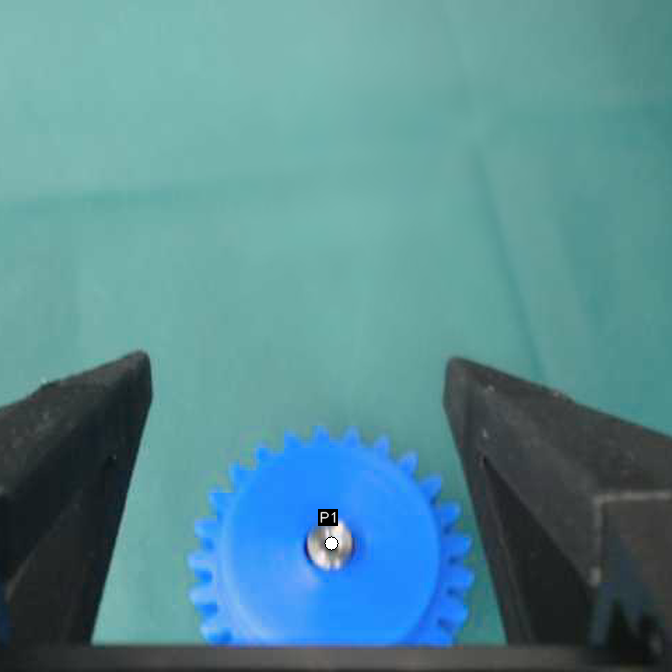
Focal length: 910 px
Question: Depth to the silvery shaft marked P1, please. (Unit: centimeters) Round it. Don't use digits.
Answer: Twenty-four centimetres

